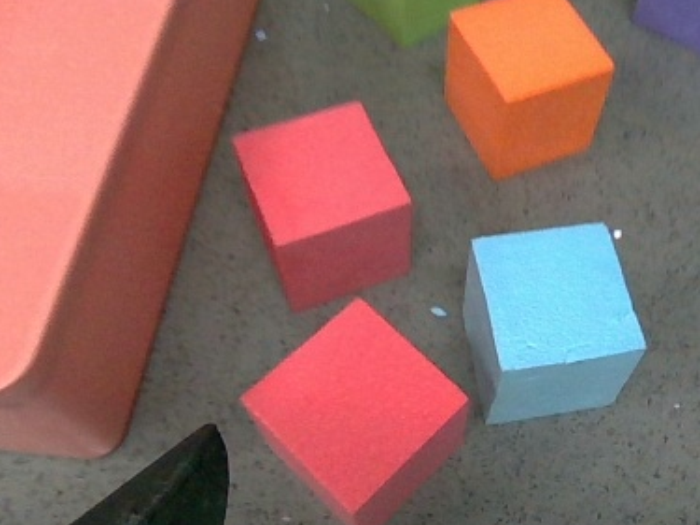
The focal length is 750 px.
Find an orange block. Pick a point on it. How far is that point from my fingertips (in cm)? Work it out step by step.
Where the fingertips would meet: at (539, 456), depth ≈ 10.2 cm
Orange block: at (529, 75), depth ≈ 34.8 cm
Forward = object depth - fingertip depth = 34.8 - 10.2 = 24.6 cm
Right of the fingertips ≈ 2.0 cm
Down from the fingertips ≈ -13.3 cm
Distance = √(forward² + right² + down²) = √(24.6² + 2.0² + (-13.3)²) = 28.0 cm
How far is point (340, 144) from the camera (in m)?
0.32
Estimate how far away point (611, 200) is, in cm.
39.4
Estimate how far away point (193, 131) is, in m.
0.35
